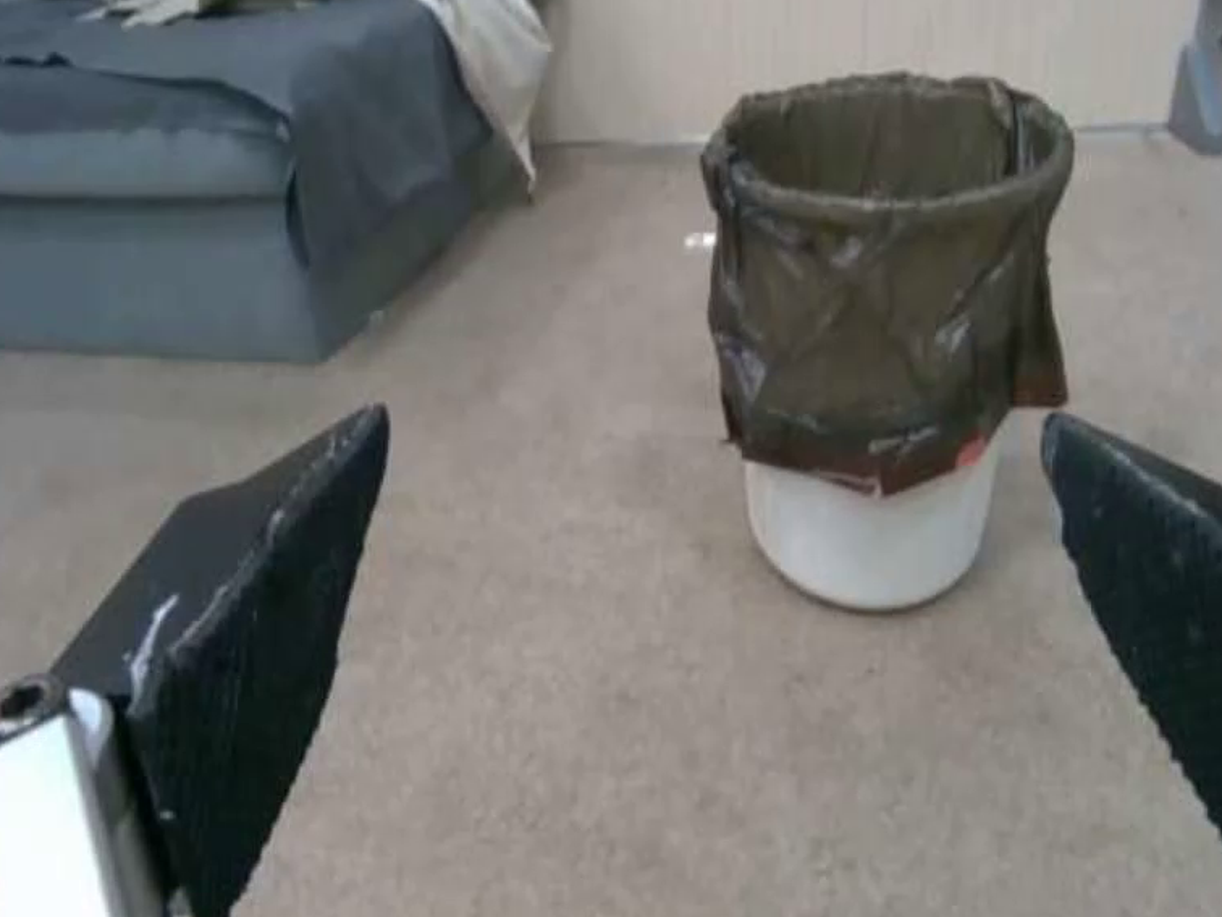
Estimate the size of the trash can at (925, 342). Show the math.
True span ≈ 23.9 cm
Edges: (715, 342), (1059, 342)
Apparent span = 1059 − 715 = 344 px
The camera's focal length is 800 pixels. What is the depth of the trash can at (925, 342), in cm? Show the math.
Depth = focal length × true span ÷ apparent span = 800 × 23.9 ÷ 344 = 55.6 cm
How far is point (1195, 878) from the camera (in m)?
0.42
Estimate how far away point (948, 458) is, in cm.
53.0
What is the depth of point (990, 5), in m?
1.35
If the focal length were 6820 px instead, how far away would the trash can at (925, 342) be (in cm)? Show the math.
Depth = focal length × true span ÷ apparent span = 6820 × 23.9 ÷ 344 = 473.8 cm
